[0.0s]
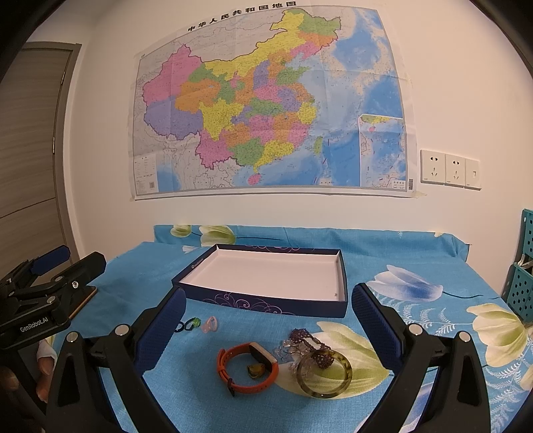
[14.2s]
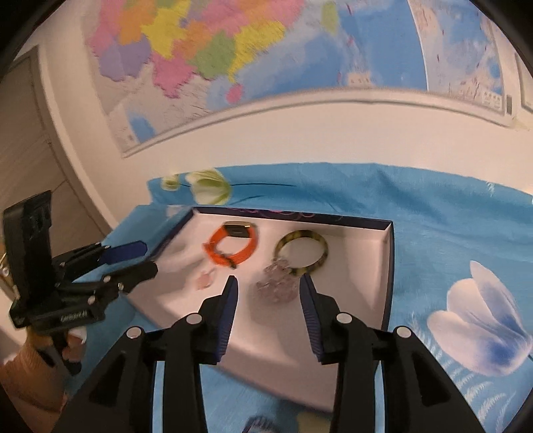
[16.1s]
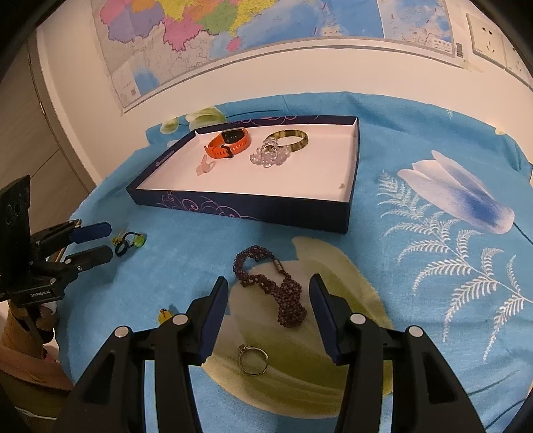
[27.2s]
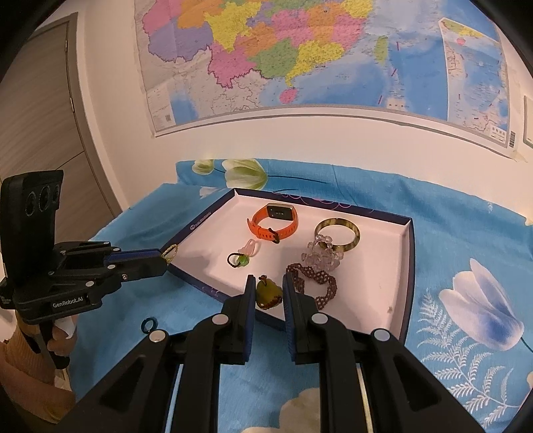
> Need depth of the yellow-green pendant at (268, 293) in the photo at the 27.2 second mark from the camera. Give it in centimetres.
Its depth is about 12 centimetres.
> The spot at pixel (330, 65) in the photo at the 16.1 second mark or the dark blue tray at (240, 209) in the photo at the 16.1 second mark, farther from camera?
The spot at pixel (330, 65) in the photo at the 16.1 second mark is the more distant one.
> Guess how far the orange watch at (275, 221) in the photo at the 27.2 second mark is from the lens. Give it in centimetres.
Estimated at 31 centimetres.
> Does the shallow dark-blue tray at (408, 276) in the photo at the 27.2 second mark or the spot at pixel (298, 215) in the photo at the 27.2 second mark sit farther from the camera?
That's the spot at pixel (298, 215) in the photo at the 27.2 second mark.
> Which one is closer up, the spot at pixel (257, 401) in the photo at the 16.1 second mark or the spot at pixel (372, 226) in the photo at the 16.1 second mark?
The spot at pixel (257, 401) in the photo at the 16.1 second mark, by the look of it.
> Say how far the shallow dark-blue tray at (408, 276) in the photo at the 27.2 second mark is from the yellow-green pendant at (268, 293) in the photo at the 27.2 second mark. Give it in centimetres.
Looks like 16 centimetres.
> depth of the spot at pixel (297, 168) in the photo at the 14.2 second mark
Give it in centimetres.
Roughly 30 centimetres from the viewpoint.
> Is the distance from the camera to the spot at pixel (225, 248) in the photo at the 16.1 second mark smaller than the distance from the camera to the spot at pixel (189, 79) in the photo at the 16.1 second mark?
yes
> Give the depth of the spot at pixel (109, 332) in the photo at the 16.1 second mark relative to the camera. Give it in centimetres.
13 centimetres.
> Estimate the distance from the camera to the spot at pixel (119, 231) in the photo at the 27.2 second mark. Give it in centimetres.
It's about 37 centimetres away.
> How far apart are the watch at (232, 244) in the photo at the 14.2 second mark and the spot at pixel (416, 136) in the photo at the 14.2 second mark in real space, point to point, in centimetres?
29 centimetres or so.
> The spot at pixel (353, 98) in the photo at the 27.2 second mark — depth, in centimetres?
It's roughly 25 centimetres from the lens.
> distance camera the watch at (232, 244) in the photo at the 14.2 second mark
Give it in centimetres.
Around 27 centimetres.
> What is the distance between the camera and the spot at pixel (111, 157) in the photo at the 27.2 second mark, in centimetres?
91 centimetres.
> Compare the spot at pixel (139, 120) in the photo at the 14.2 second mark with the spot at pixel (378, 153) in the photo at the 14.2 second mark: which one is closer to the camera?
The spot at pixel (378, 153) in the photo at the 14.2 second mark is nearer.
